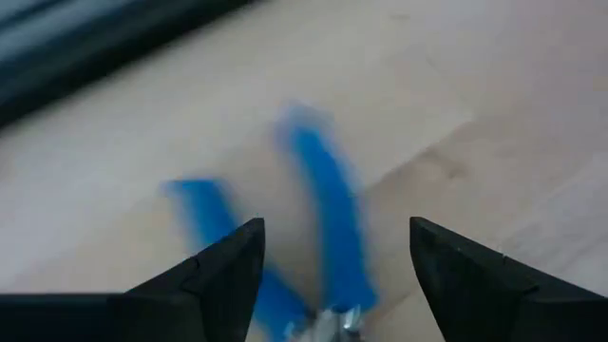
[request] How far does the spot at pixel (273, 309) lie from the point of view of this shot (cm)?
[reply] 12.1
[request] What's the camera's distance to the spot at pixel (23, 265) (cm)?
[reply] 12.4
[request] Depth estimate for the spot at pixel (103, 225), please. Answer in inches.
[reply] 5.0
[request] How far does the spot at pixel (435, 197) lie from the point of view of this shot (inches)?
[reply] 5.3
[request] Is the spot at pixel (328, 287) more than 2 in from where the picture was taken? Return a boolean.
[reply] true
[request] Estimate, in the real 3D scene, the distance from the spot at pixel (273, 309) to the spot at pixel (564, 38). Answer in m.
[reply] 0.194
